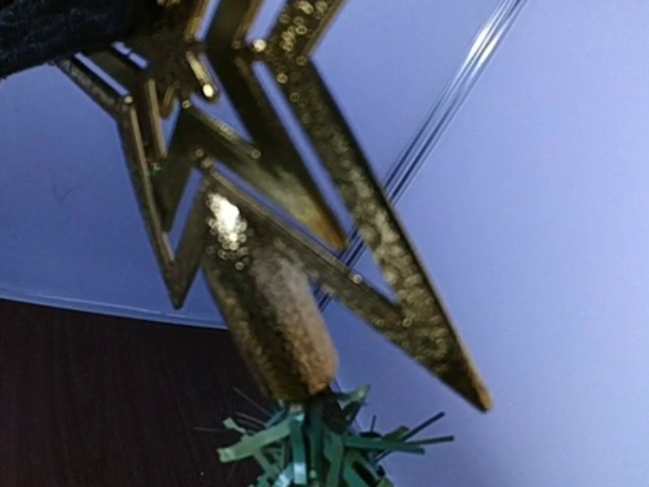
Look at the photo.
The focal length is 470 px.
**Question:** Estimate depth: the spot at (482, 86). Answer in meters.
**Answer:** 0.720 m

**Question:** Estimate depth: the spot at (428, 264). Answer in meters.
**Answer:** 0.752 m

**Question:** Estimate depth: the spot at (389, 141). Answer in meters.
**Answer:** 0.771 m

